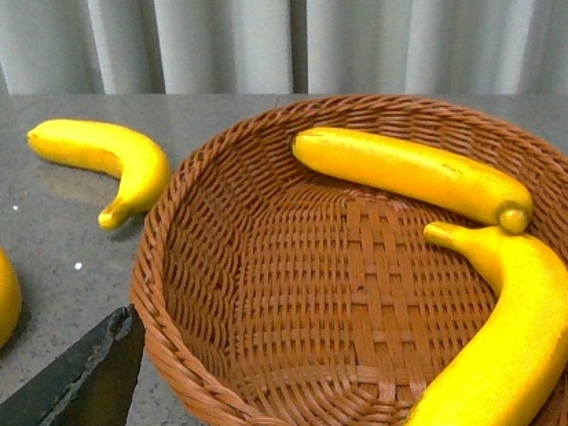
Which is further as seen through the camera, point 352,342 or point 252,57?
point 252,57

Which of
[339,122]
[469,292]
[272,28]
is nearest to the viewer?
[469,292]

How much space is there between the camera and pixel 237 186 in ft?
1.284

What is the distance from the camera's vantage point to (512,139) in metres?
0.378

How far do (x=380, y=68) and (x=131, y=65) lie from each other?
301mm

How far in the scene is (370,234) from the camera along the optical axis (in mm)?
373

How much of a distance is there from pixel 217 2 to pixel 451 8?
26.8cm

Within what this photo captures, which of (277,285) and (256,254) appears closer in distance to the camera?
(277,285)

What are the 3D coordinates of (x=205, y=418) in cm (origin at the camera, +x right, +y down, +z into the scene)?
(-2.7, 7.2, 19.5)

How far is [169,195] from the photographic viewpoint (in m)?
0.328

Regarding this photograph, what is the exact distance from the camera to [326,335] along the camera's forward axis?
297 millimetres

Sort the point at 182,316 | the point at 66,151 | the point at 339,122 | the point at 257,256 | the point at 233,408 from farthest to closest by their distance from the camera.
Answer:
the point at 66,151 → the point at 339,122 → the point at 257,256 → the point at 182,316 → the point at 233,408

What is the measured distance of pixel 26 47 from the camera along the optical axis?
2.131ft

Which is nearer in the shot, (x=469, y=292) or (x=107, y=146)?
(x=469, y=292)

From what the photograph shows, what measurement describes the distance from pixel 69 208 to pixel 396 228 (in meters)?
0.255

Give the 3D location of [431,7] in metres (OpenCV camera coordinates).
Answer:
(0.163, -0.228, 0.593)

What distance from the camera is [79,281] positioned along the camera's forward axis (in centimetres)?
36.2

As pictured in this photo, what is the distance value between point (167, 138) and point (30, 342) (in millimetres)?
279

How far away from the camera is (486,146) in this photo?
0.394 meters

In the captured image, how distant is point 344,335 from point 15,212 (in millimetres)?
289

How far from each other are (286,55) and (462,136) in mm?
289

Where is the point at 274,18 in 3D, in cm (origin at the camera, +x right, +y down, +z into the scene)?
(-1.1, -21.9, 60.9)

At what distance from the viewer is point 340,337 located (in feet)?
0.971
